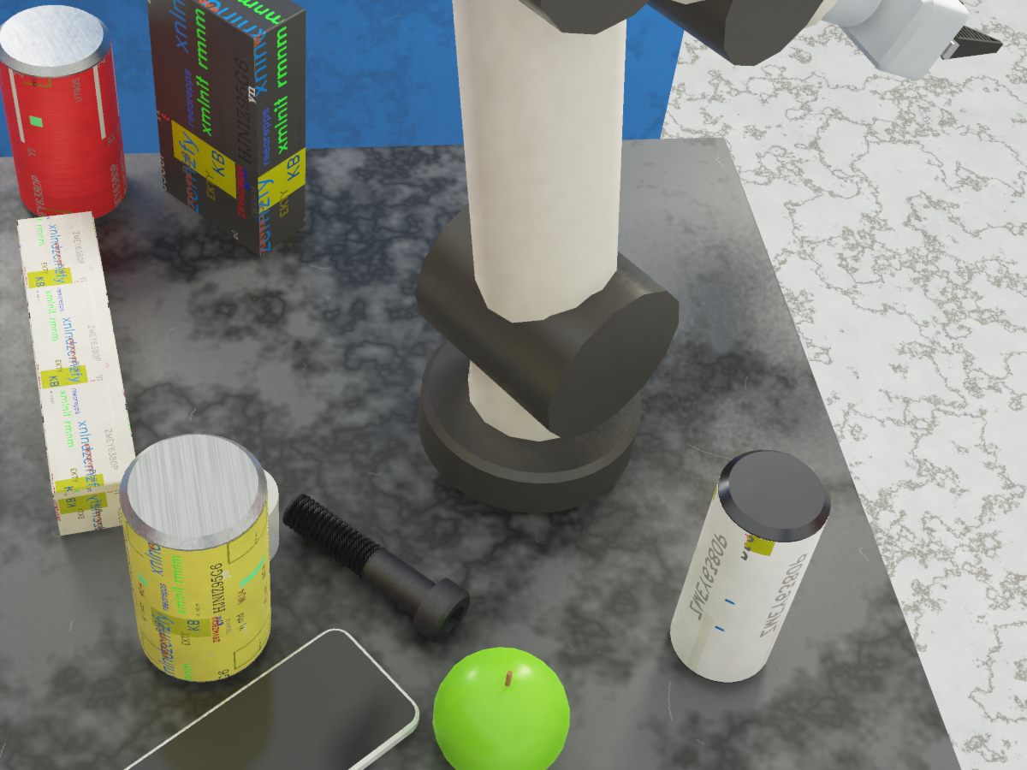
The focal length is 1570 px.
Q: Depth of the surface at (677, 46) from the viewer?
Options: 14.6 in | 26.5 in | 48.3 in
A: 48.3 in
Q: Which one is closer to the lens, the box at (76, 370) or the can at (748, 564), in this image?
Options: the box | the can
A: the can
Q: Along the viewing direction, how far away is the surface at (241, 287)?
Options: 22.9 in | 13.9 in | 8.4 in | 37.7 in
A: 37.7 in
Q: I need to know if the bolt at (381, 569) is closer than 60 in to the camera.
Options: Yes | No
A: Yes
Q: I want to know how far the surface at (713, 76) is from the box at (76, 370).
Options: 107.6 in | 75.4 in
A: 75.4 in
Q: How much farther from the camera is the surface at (713, 76) than the surface at (164, 472)?
Options: 74.7 in | 27.9 in | 45.7 in | 122.2 in
A: 74.7 in
